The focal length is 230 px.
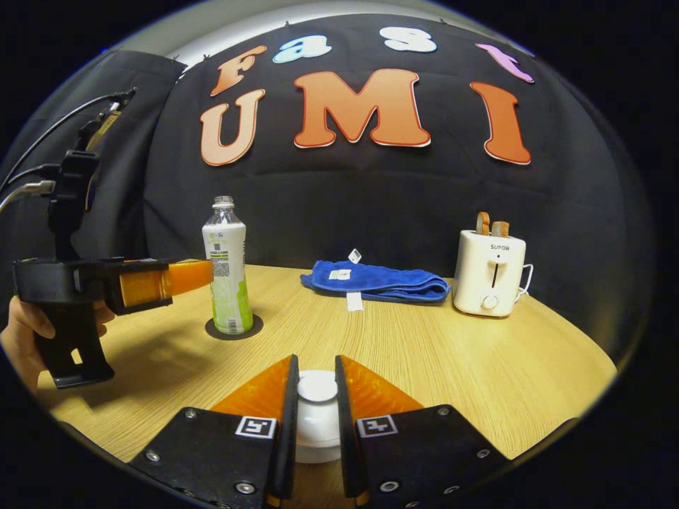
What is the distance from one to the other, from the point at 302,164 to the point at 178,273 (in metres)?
0.519

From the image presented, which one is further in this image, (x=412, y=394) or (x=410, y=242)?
(x=410, y=242)

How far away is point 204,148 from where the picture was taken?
64.2 cm

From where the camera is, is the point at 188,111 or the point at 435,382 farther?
the point at 188,111

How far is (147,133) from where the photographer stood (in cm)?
62.5

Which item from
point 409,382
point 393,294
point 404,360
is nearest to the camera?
point 409,382

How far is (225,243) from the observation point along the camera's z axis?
10.38 inches

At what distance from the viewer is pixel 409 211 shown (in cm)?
55.6

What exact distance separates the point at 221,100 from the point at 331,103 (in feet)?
1.527

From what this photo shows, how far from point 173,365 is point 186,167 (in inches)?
33.29

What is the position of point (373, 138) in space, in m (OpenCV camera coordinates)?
(0.097, -0.345, 0.515)

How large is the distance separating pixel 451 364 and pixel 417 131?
57.4cm

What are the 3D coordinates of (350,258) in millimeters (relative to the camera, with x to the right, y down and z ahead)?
(32, 13, 642)

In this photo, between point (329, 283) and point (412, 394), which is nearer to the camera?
point (412, 394)

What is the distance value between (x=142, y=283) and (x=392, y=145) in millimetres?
596

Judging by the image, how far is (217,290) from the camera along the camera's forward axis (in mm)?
272

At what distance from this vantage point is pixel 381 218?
0.583m

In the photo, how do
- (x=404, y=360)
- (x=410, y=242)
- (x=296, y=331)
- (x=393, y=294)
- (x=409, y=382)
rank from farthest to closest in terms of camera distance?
(x=410, y=242)
(x=393, y=294)
(x=296, y=331)
(x=404, y=360)
(x=409, y=382)

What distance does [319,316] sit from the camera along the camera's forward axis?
1.243 ft

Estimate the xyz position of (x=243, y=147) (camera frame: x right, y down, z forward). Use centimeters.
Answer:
(-29.8, -40.0, 60.6)

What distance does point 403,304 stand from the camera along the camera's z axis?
0.440 metres

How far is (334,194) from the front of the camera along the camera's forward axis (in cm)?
59.4

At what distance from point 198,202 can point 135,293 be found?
0.732 m
